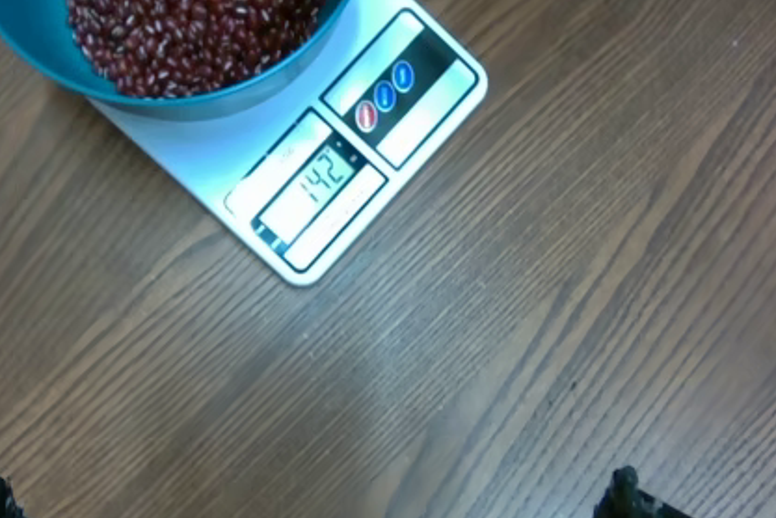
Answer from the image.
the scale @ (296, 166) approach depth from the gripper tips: 9.4 in
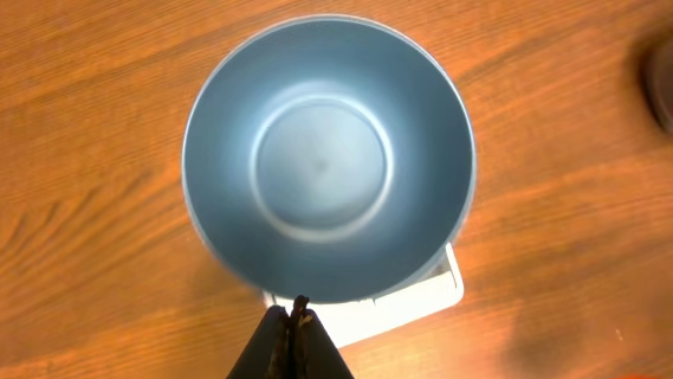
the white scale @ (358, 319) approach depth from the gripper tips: 6.4 in
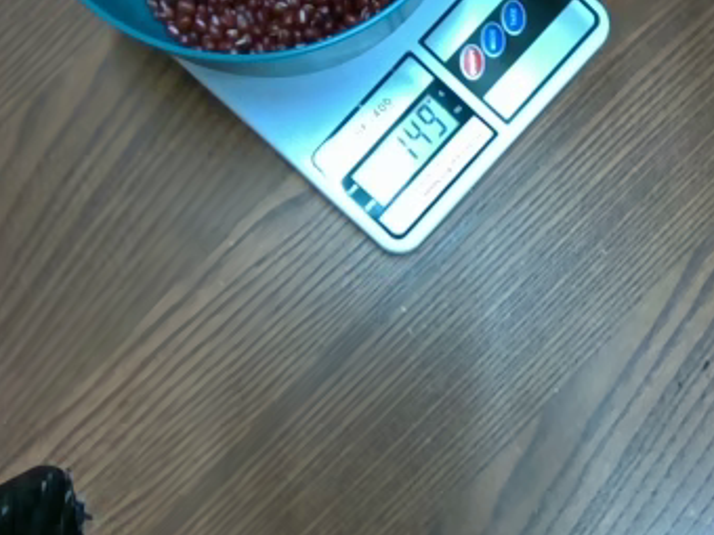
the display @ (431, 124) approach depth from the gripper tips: 9.4 in
